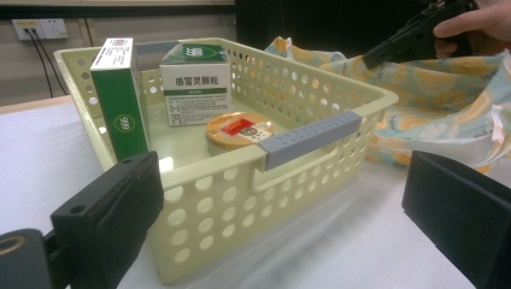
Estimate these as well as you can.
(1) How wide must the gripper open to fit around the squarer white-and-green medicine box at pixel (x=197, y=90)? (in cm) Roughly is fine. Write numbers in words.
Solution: seven centimetres
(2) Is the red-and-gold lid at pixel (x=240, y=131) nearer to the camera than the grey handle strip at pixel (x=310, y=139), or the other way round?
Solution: the grey handle strip
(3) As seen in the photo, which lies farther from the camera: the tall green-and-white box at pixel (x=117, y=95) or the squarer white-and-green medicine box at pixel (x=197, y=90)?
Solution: the squarer white-and-green medicine box
